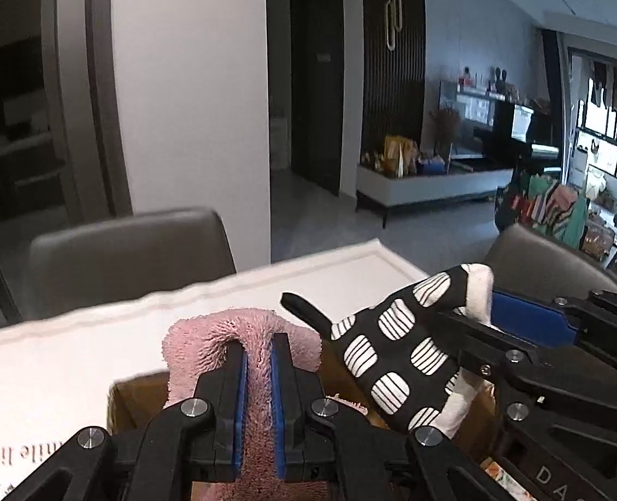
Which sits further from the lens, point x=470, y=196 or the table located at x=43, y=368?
Point x=470, y=196
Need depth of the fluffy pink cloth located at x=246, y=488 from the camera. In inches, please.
4.1 inches
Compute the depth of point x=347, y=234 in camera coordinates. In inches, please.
91.4 inches
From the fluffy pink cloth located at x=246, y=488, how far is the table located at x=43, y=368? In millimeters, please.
406 millimeters
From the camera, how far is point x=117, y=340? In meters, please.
0.401 meters
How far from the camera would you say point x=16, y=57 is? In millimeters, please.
1778 millimeters
